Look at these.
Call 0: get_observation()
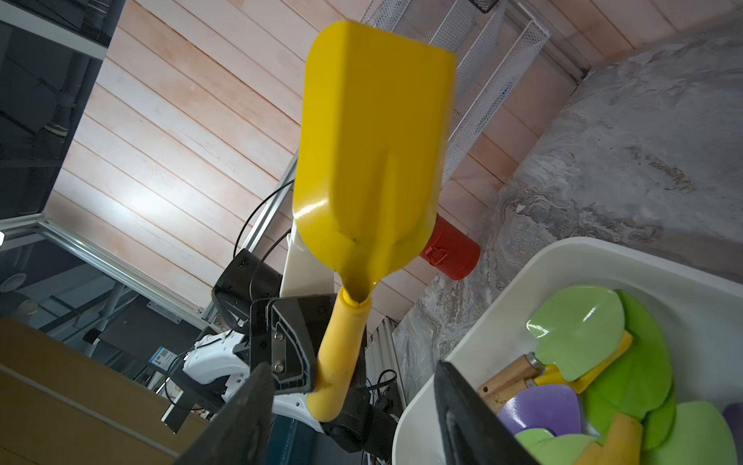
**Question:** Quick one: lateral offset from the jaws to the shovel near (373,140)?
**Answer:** right: 0.5 cm

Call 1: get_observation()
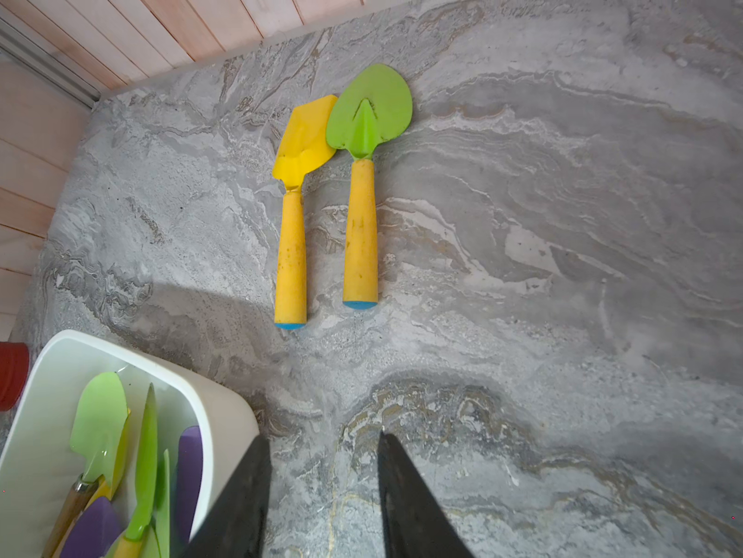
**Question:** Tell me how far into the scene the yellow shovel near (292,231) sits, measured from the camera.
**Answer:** about 24.5 cm

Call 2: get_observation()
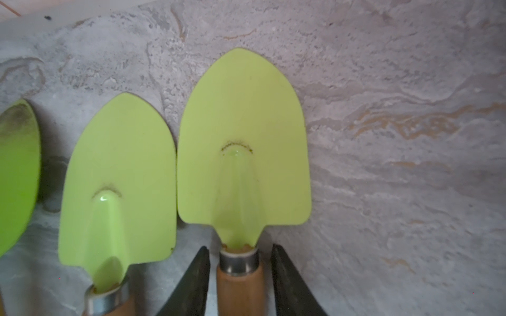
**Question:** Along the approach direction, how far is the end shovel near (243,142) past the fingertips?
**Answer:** about 2.1 cm

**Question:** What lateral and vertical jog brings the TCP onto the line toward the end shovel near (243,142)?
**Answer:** left: 0.0 cm, then up: 5.3 cm

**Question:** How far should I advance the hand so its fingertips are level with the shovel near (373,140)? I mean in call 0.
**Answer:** about 3.5 cm

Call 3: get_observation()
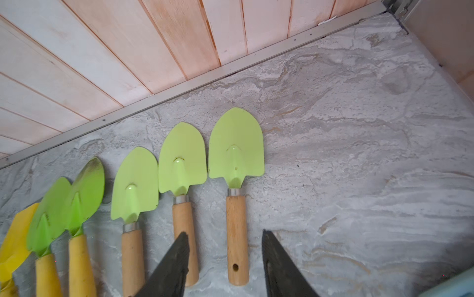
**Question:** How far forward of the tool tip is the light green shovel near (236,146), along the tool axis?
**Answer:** about 12.4 cm

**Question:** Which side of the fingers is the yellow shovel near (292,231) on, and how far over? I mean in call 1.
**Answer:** left: 3.0 cm

